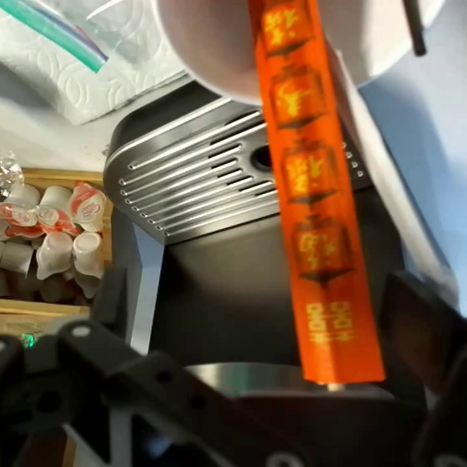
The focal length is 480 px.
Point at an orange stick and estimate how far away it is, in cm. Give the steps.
Position in the image: (326, 264)
Endpoints: (279, 196), (350, 184)
Size in the image = sqrt((350 - 279)^2 + (196 - 184)^2) = 72 px
Real size: about 2.3 cm
Distance from the camera = focal length * real size / size in the image = 480 * 2.3 / 72 = 15.3 cm
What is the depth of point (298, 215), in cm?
16.1
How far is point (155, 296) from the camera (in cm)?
47.6
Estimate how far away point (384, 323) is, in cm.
15.9
